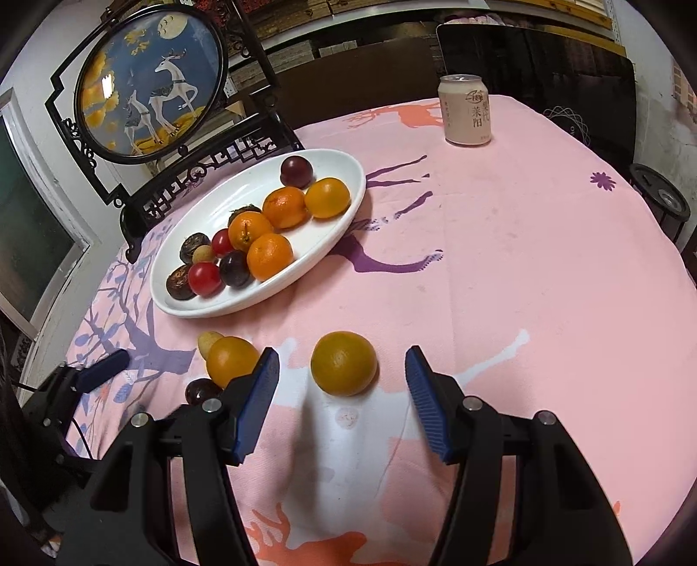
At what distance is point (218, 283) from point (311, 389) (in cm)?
13.0

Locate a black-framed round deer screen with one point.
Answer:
[153,82]

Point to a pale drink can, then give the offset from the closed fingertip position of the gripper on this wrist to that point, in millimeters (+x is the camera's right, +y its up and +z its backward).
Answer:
[465,111], offset (141, 240, -116)

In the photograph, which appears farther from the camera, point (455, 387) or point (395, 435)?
point (395, 435)

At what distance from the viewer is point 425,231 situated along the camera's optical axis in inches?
8.12

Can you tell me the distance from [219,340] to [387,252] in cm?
13.8

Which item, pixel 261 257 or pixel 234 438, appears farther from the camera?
pixel 261 257

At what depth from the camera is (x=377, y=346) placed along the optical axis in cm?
16.0

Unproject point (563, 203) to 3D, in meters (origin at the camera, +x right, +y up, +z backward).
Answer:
(0.198, 0.073, -0.175)

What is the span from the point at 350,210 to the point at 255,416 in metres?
0.157

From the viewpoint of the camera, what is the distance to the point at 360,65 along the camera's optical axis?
776 mm

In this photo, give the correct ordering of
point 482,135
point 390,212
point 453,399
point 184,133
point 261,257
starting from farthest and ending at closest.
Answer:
point 184,133
point 482,135
point 390,212
point 261,257
point 453,399

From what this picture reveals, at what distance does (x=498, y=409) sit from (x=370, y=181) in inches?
9.81

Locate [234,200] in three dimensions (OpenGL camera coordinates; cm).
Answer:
(-15.4, 11.7, -33.8)

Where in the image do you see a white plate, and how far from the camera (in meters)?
(319, 243), 0.181 meters

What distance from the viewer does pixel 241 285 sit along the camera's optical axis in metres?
0.223

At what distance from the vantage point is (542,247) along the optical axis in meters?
0.159

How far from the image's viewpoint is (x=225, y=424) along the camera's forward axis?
0.225 feet

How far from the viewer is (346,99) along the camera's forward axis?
0.897 m

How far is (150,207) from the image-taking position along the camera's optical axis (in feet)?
1.358
